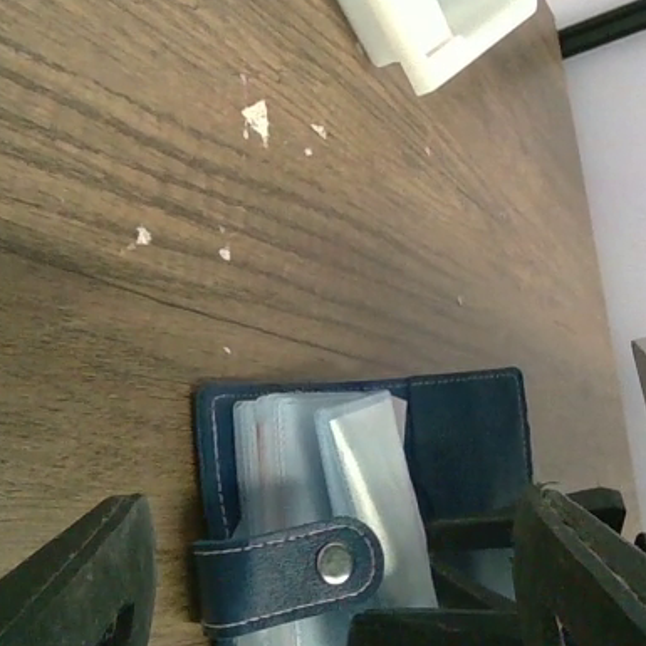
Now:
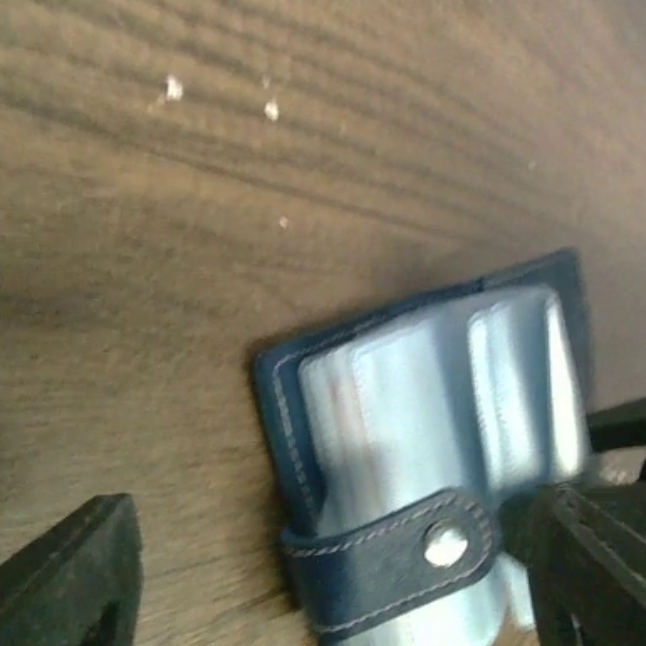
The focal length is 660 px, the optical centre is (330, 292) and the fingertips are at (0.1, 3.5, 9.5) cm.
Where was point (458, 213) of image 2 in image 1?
[389, 344]
